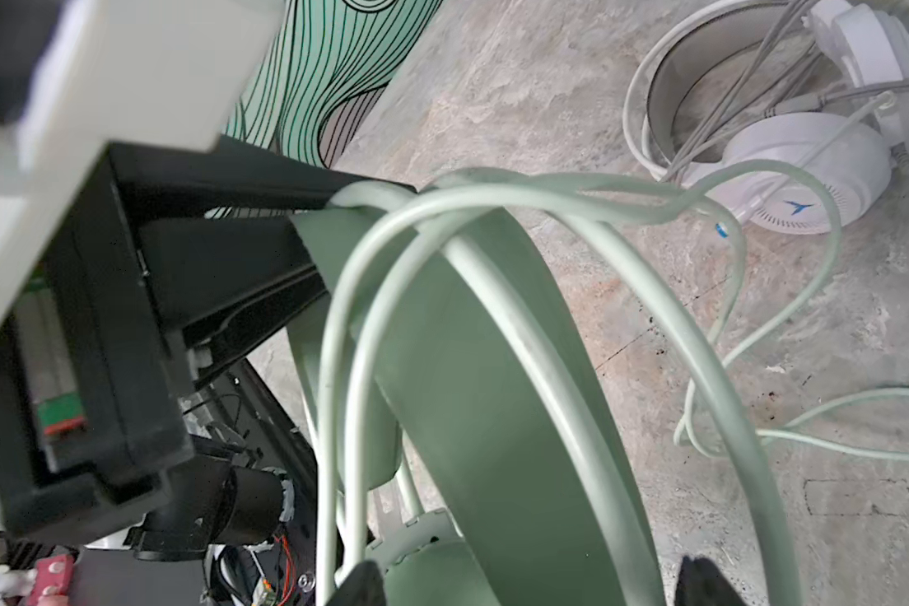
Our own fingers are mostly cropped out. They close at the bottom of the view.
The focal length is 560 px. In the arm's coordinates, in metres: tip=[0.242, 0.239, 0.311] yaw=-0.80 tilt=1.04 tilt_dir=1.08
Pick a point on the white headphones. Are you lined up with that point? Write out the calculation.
White headphones: pixel (847, 151)
Going straight down, the gripper lands at: (759, 591)
Gap right in the picture: about 0.101 m
Gap up in the picture: about 0.207 m
Picture right, in the arm's axes = (cos(yaw), sin(yaw)) = (cos(-0.80), sin(-0.80)) = (0.697, -0.717)
Picture up, in the arm's axes = (-sin(yaw), cos(yaw)) = (0.717, 0.697)
Move = gap right * picture right + gap up * picture up = 0.101 * (0.697, -0.717) + 0.207 * (0.717, 0.697) = (0.219, 0.072) m
Goal = tip + move = (0.242, 0.239) + (0.219, 0.072) = (0.461, 0.311) m
Distance to move = sqrt(0.219^2 + 0.072^2) = 0.231 m
Lined up (within 0.02 m)? 0.231 >= 0.02, so no
